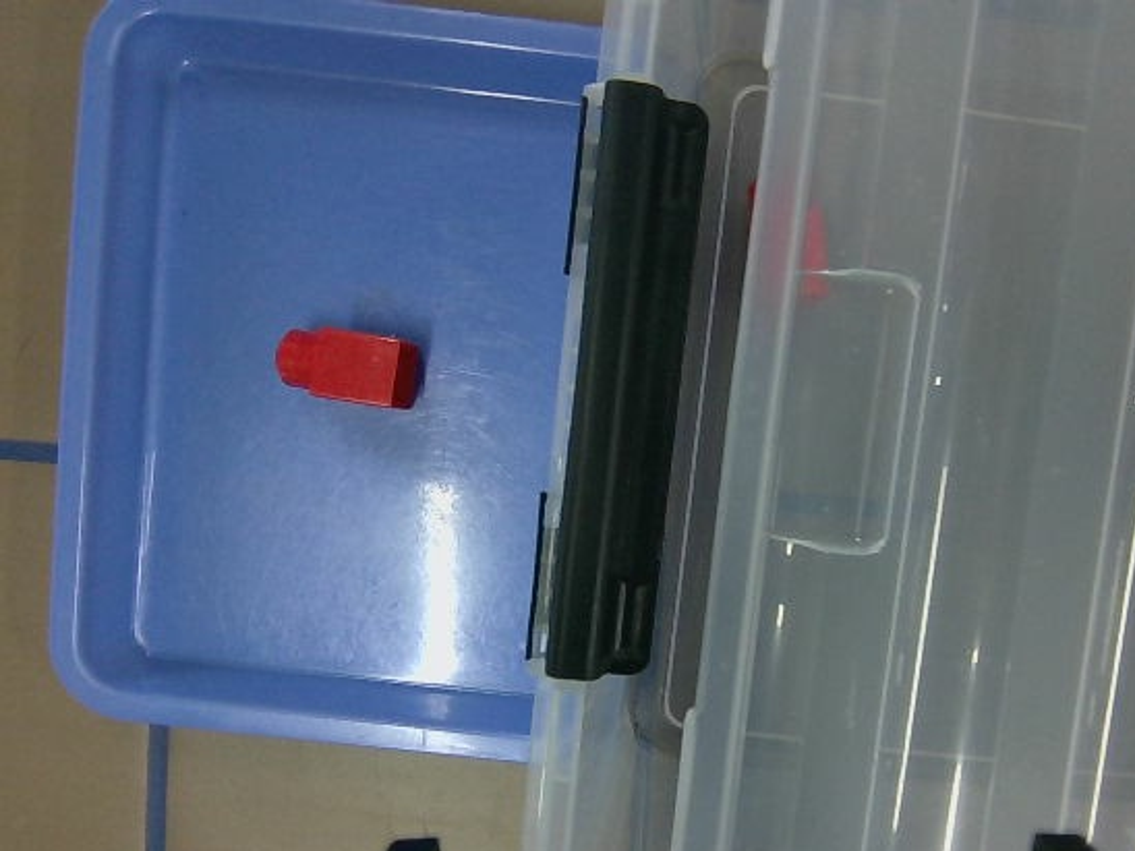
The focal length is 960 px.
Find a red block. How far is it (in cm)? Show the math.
Location: (338, 363)
Opposite edges: (276, 354), (417, 376)
Apparent size = √((417 − 276)² + (376 − 354)²) = 143 px
Actual size ≈ 6.3 cm
Depth = focal length × actual size ÷ apparent size = 960 × 6.3 ÷ 143 = 42.3 cm
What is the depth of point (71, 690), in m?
0.44
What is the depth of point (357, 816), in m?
0.48
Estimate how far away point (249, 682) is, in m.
0.46
